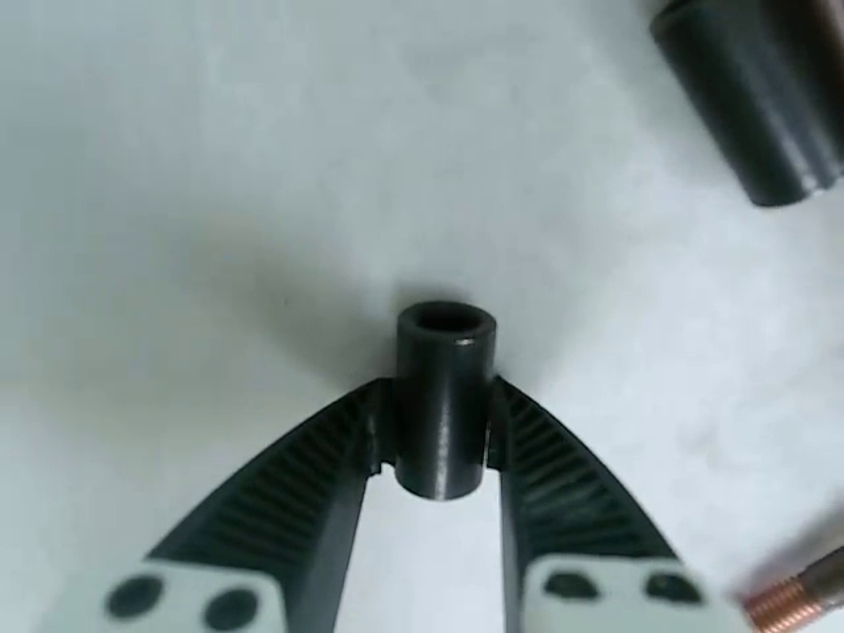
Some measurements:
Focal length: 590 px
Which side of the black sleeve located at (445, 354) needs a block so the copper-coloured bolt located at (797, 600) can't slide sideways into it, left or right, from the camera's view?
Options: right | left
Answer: right
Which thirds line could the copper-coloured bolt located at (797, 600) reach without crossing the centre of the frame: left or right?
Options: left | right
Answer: right
